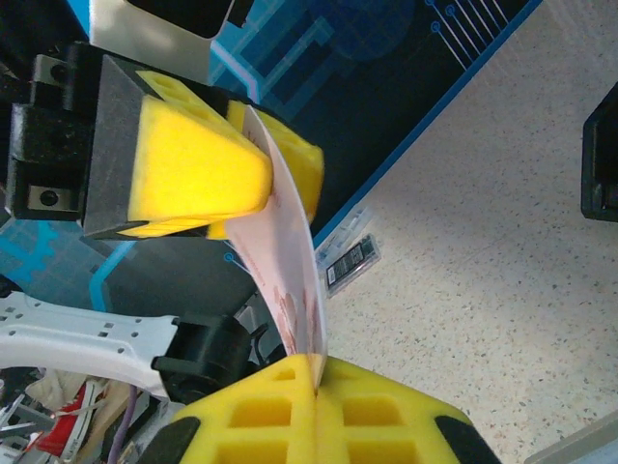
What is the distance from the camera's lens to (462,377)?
0.29 metres

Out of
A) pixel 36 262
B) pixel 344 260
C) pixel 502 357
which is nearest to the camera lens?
pixel 502 357

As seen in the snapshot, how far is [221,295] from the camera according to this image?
701mm

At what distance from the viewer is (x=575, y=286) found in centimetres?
27.3

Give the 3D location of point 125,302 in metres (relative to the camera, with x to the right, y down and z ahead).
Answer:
(-0.327, 0.116, 0.662)

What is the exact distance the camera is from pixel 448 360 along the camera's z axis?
0.31 m

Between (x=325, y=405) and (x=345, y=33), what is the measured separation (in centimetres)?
66.9

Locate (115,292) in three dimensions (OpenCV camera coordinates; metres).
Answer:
(-0.339, 0.098, 0.653)

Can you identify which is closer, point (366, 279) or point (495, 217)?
point (495, 217)

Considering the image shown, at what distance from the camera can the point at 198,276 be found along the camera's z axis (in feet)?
2.23

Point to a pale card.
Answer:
[291, 271]

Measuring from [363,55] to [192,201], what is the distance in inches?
24.77

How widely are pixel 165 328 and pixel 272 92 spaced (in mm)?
422

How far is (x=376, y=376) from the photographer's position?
78mm

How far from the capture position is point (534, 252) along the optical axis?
1.040 feet

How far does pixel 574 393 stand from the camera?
231 millimetres

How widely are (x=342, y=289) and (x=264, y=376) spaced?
42.9cm

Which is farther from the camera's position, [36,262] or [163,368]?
[36,262]
